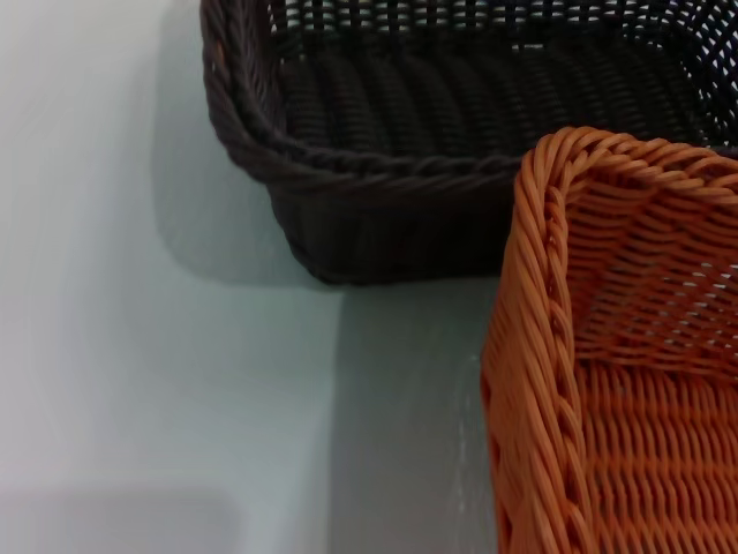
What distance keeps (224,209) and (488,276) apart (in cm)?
13.3

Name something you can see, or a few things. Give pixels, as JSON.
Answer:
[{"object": "brown basket", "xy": [461, 104]}]

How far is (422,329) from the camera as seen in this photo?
0.324 metres

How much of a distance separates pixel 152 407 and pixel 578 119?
287 mm

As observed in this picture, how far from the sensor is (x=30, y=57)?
0.375 metres

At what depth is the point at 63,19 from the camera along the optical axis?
393mm

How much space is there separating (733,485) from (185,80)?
33.1cm

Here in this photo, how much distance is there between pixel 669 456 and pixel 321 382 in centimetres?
15.2

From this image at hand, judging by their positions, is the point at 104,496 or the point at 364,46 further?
the point at 364,46

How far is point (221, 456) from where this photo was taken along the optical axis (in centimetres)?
28.5

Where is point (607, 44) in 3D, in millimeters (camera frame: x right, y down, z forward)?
(158, -151, 455)

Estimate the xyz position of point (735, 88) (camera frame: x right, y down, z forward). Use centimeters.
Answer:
(22.2, -11.4, 42.1)

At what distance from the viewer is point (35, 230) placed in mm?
323

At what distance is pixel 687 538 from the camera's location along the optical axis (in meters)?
0.283

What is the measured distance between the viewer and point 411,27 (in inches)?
16.95

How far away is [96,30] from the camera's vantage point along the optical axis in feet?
1.289

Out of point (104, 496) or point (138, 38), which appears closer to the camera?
point (104, 496)
